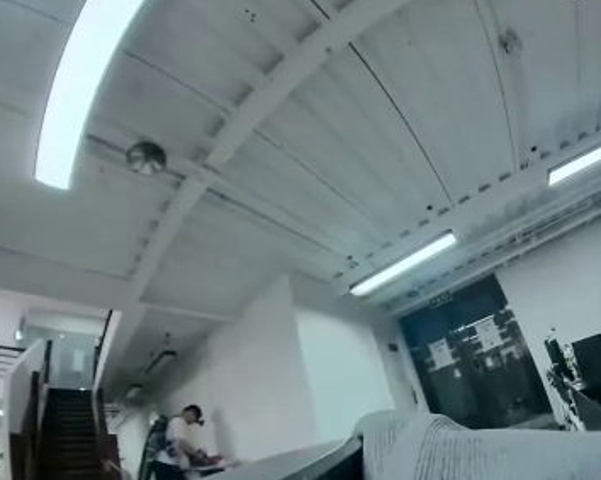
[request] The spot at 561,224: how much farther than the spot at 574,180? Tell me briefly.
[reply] The spot at 561,224 sits 44 cm further back.
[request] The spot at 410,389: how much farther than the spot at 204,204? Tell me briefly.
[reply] The spot at 410,389 sits 111 cm further back.
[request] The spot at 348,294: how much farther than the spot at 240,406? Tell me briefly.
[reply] The spot at 348,294 sits 82 cm further back.
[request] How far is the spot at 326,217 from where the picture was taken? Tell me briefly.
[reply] 240 cm or so.
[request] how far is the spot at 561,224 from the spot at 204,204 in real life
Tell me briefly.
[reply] My estimate is 433 cm.
